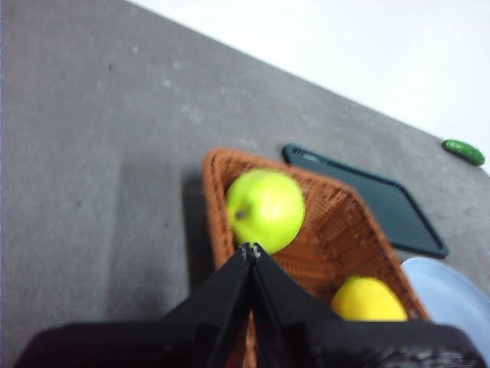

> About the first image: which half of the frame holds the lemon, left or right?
Right.
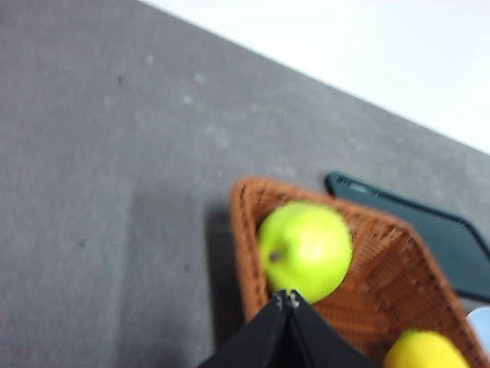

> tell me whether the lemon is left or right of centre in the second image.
Right.
